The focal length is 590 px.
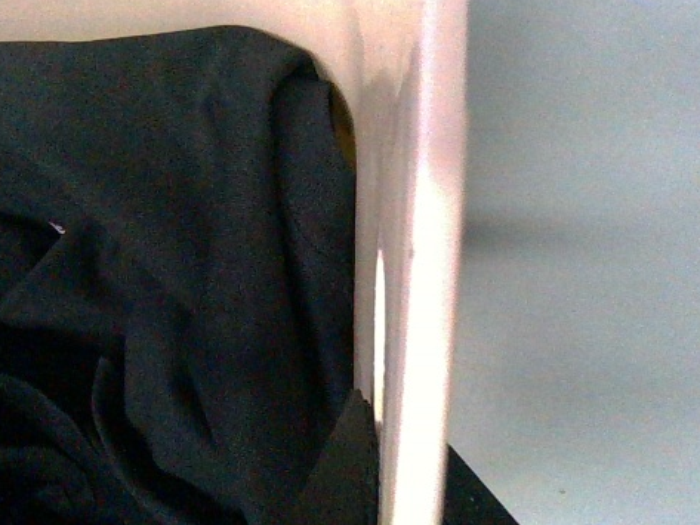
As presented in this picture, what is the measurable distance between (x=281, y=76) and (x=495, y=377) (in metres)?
0.195

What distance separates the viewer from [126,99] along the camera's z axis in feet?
0.597

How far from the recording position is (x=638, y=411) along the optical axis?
0.994ft

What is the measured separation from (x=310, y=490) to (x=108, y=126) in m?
0.146

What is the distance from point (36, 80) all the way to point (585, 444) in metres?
0.293

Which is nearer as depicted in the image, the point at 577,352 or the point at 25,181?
the point at 25,181

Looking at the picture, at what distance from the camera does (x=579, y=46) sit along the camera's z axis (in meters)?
0.293

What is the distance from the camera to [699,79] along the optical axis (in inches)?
11.63

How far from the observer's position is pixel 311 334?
168mm

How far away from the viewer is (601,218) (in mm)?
297

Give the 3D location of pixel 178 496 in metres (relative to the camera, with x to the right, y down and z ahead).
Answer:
(-0.053, 0.072, 0.178)

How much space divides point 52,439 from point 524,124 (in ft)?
0.822

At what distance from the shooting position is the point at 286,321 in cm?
16.3

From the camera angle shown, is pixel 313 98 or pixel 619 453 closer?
pixel 313 98

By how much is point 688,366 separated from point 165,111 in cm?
27.6

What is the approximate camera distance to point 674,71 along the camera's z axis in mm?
295

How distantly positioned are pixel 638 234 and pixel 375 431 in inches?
9.96

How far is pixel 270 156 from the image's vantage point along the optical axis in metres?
0.169

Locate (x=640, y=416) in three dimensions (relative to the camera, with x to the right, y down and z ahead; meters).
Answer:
(0.147, 0.078, 0.303)

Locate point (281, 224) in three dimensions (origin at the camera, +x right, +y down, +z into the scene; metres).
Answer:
(-0.020, -0.011, 0.170)
